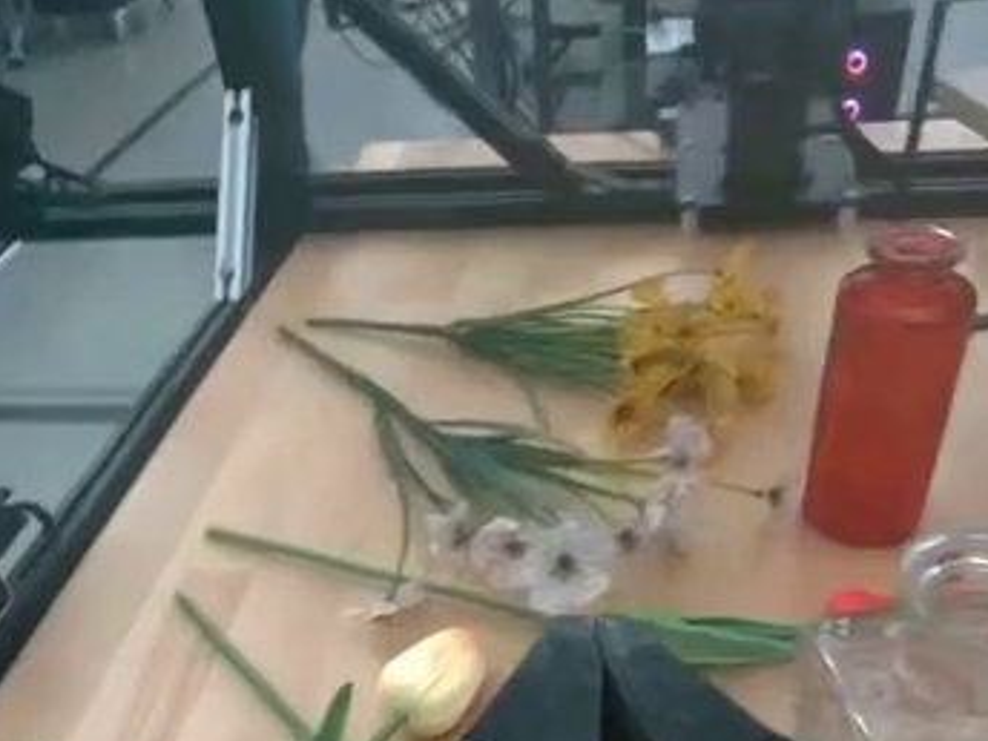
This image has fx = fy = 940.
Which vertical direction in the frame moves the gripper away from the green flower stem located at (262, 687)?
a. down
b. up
b
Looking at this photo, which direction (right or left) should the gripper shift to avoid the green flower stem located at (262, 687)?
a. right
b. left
a
